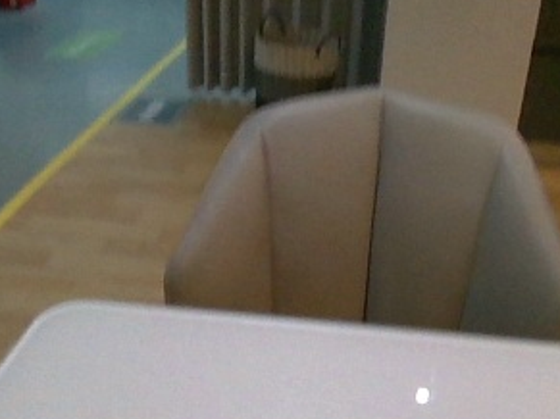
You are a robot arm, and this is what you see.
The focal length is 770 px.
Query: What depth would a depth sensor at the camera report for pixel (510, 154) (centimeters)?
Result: 89.5
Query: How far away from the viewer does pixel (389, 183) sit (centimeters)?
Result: 92.0
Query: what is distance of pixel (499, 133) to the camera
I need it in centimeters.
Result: 90.6
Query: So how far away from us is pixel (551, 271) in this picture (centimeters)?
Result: 83.6
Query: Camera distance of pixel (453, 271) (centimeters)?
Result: 91.1
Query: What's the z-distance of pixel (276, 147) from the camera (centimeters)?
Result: 91.7
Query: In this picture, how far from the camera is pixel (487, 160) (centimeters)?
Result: 89.8
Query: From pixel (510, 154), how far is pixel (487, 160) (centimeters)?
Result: 2.7
